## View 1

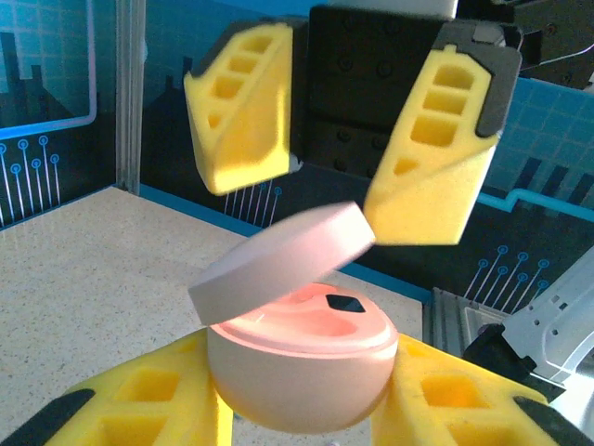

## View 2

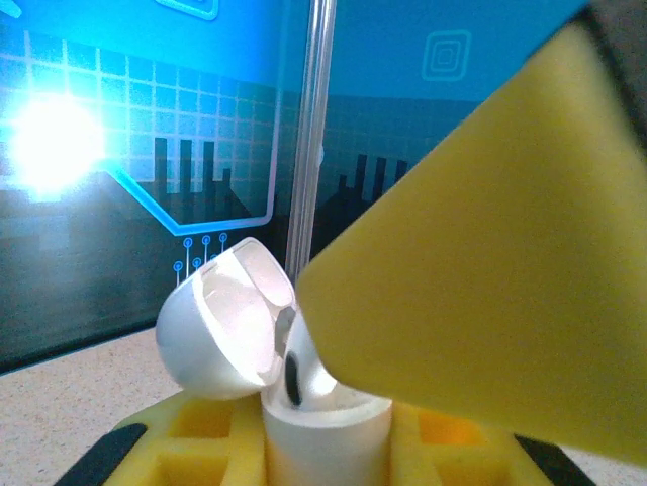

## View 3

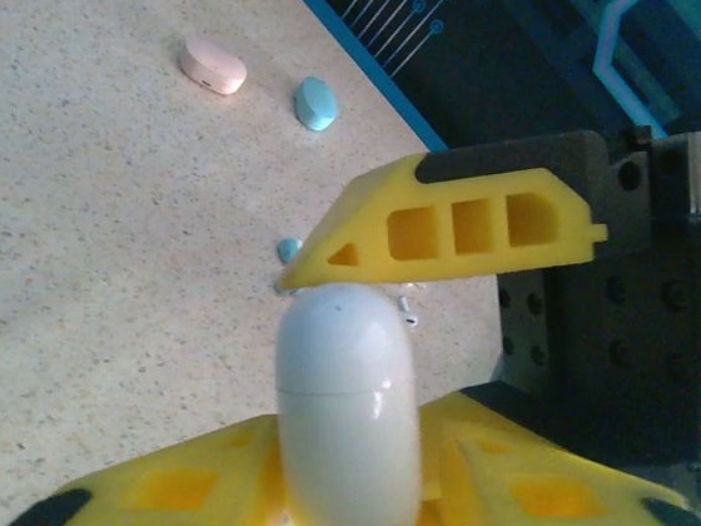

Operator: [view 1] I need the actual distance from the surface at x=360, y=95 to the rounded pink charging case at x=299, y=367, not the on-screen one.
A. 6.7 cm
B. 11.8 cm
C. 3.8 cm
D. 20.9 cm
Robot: B
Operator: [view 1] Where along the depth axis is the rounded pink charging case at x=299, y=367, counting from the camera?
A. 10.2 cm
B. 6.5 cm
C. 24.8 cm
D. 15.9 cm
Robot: B
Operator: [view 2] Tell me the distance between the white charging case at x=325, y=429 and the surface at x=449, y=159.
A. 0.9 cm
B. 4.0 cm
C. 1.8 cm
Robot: B
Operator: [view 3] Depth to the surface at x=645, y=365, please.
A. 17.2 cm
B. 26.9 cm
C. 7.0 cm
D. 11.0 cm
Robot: D
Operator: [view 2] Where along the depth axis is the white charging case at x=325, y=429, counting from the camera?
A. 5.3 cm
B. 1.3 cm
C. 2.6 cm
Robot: A
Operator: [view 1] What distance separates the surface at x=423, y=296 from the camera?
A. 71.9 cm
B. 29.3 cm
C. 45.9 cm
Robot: A
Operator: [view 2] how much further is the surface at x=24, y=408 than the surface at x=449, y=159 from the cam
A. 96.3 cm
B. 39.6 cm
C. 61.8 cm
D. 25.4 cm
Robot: B
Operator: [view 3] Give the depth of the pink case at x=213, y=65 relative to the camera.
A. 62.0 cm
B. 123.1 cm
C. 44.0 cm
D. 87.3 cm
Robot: C
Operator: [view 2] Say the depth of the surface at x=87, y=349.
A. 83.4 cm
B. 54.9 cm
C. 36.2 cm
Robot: B
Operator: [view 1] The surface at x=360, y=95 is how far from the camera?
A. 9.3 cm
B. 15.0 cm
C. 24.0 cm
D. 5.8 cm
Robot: B
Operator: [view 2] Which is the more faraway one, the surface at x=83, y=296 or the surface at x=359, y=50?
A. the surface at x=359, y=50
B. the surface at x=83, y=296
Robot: A
